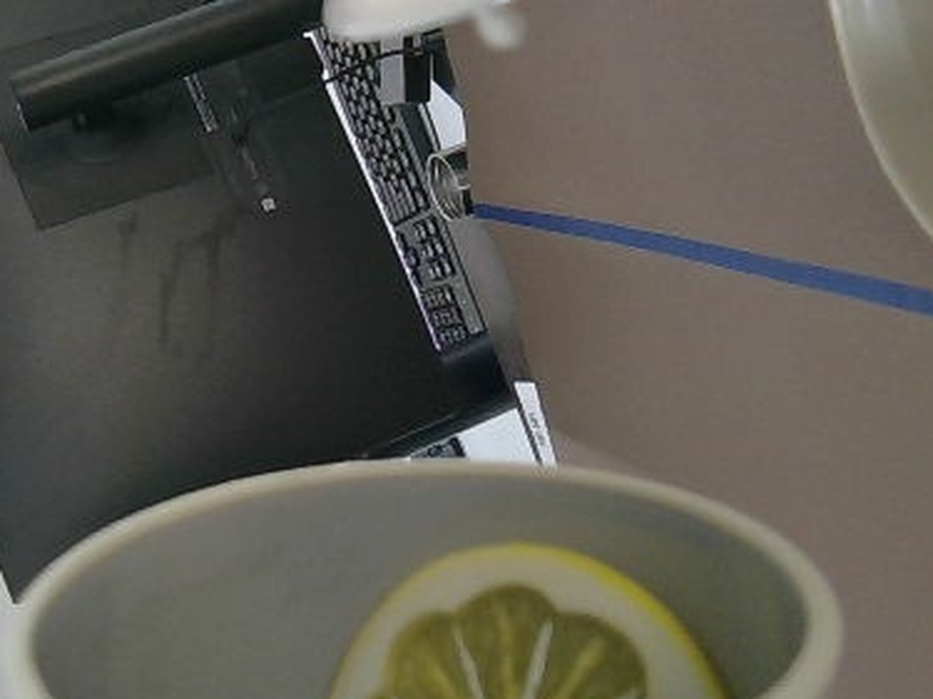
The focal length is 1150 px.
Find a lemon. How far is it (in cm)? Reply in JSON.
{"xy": [511, 665], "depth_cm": 14.5}
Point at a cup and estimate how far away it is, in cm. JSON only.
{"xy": [177, 645], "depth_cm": 14.5}
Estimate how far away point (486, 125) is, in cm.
64.6
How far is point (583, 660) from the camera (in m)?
0.14
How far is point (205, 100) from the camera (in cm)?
76.7
